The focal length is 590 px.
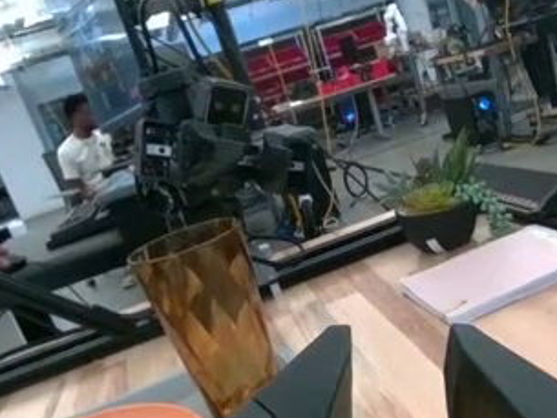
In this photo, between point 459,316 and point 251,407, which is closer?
point 251,407

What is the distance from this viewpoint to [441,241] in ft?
2.332

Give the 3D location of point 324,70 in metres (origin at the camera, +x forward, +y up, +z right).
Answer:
(5.108, 1.167, 0.404)

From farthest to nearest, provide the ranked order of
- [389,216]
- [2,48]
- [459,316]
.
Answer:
[2,48] → [389,216] → [459,316]

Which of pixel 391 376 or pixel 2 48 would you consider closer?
pixel 391 376

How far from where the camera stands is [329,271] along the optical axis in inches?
31.03

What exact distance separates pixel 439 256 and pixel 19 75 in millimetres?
4820

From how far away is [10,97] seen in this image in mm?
4867

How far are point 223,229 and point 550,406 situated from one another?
44.0cm

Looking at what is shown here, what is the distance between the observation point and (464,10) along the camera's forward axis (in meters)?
5.057

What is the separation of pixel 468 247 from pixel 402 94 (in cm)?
465.4

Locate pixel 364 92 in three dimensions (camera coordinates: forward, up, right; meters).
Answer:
(5.111, 0.993, 0.749)

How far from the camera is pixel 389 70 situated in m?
5.073

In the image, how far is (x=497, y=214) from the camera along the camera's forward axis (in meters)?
0.714

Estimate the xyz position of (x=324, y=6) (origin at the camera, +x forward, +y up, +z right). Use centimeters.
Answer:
(516.8, 171.9, 40.8)

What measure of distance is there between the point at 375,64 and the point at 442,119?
752 millimetres

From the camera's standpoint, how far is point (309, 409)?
71 millimetres

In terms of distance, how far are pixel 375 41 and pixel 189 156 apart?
4.799 metres

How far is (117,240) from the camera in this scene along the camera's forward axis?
1.199 m

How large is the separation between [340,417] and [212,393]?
419 millimetres

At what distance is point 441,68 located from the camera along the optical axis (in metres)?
5.022

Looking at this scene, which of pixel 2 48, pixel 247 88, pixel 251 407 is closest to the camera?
pixel 251 407
